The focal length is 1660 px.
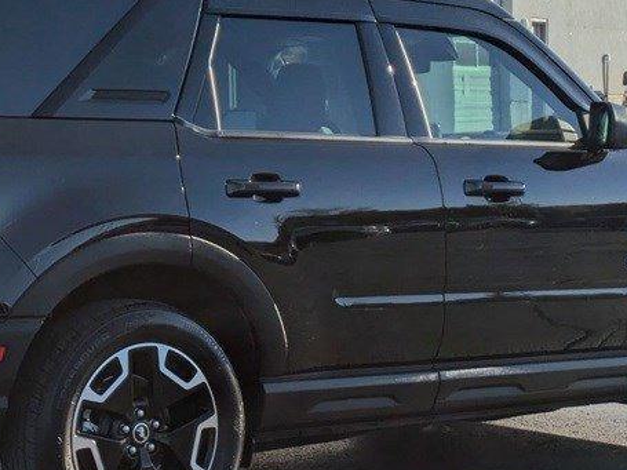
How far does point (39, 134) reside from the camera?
518 centimetres

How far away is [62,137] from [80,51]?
13.5 inches

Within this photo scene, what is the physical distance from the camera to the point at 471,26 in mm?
6485

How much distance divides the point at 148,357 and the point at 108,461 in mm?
358

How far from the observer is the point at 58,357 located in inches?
203

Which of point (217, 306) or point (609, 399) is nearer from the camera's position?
point (217, 306)

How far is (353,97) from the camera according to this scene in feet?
19.8

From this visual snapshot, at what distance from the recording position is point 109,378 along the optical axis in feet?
17.4

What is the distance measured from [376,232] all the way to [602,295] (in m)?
1.14

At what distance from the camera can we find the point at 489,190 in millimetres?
6199

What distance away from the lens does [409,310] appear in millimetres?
5953

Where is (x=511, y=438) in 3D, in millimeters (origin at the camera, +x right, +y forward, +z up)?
(891, 7527, -918)

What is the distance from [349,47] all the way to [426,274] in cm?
88

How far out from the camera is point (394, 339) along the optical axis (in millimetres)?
5930

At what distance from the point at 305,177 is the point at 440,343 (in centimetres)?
84

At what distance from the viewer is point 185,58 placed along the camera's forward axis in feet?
18.5

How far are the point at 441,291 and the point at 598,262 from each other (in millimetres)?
796

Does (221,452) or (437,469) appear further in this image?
(437,469)

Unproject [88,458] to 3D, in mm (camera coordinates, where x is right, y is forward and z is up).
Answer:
(-716, 5258, -712)

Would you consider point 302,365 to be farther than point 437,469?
No

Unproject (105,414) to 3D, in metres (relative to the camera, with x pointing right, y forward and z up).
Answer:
(-0.67, 5.30, -0.58)
